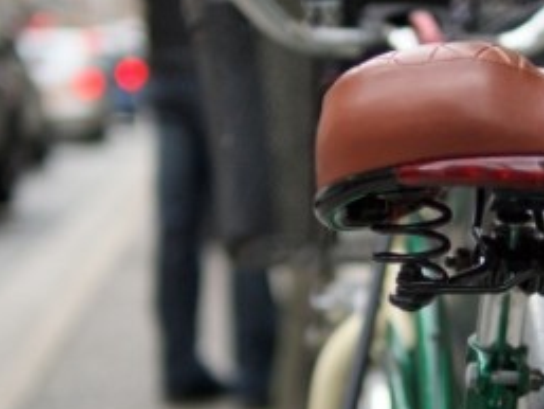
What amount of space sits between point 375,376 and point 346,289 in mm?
222

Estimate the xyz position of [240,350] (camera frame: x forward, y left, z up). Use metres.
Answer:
(5.36, 0.11, -0.51)

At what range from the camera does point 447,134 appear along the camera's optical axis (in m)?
1.32

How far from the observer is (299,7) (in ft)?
11.2

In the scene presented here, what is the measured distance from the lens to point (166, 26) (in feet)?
16.8

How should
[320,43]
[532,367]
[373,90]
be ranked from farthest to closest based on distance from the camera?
[320,43]
[532,367]
[373,90]

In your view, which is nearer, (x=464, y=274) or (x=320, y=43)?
(x=464, y=274)

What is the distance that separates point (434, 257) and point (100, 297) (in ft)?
21.8

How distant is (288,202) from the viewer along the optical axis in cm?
318

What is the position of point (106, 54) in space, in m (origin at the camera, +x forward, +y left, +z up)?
(30.81, 3.29, 3.01)

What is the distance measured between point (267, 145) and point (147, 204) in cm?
1048

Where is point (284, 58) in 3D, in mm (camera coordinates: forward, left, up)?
(3159, -27, 302)

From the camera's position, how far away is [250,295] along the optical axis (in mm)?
5216

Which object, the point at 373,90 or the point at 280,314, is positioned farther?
the point at 280,314

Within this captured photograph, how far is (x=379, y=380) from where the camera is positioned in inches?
104

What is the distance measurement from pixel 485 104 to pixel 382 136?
4.2 inches

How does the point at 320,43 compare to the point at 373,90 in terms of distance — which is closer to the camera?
the point at 373,90

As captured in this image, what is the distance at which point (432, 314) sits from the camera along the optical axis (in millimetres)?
2148

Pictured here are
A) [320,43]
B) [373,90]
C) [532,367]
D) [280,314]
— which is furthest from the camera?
[280,314]

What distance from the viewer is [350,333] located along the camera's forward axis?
2564mm

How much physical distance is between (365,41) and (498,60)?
45.2 inches

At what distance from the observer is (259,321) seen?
17.3 ft

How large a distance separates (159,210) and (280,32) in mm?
3076
